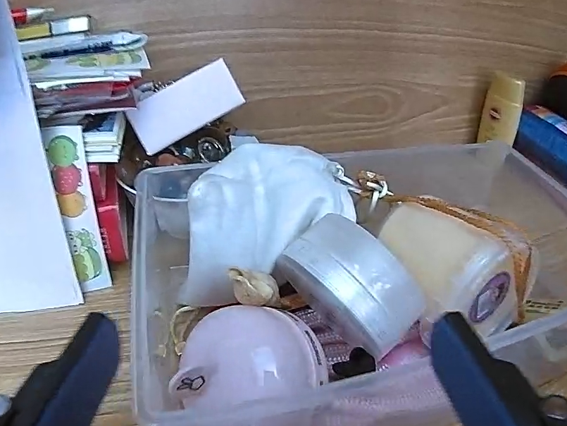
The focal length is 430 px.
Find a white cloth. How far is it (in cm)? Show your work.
Position in the image: (256, 197)
Opposite edges: (188, 256), (325, 157)
Span in the image = sqrt((325 - 188)**2 + (256 - 157)**2) = 169 px
Actual span ~ 8.0 cm
Depth = focal length * actual span / span in the image = 430 * 8.0 / 169 = 20.4 cm
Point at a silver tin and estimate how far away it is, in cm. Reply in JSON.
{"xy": [351, 285], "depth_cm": 15.9}
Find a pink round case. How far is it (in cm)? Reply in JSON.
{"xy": [248, 366], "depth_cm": 15.0}
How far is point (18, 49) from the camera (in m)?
0.16
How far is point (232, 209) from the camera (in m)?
0.18
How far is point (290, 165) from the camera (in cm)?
20.1
